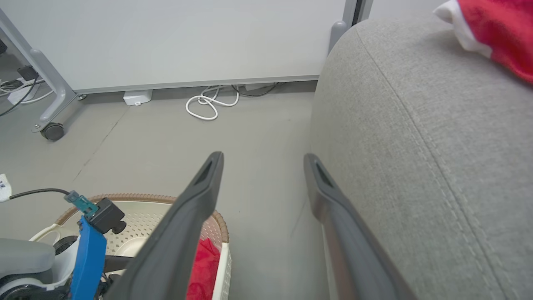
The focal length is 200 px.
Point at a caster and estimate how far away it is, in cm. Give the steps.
Pixel: (52, 131)
Edges: (46, 138), (62, 124)
Apparent span = √((62 - 46)² + (138 - 124)²) = 21 px
True span ≈ 6.5 cm
Depth = focal length × true span / apparent span = 200 × 6.5 / 21 = 61.9 cm
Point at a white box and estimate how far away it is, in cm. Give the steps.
Pixel: (138, 96)
Edges: (123, 99), (151, 97)
Apparent span = √((151 - 123)² + (99 - 97)²) = 28 px
True span ≈ 9.8 cm
Depth = focal length × true span / apparent span = 200 × 9.8 / 28 = 70.0 cm
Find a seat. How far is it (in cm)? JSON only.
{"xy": [416, 125], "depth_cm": 14.9}
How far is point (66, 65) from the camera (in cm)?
64.4
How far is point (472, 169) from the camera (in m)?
0.11
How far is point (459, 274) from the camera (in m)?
0.10
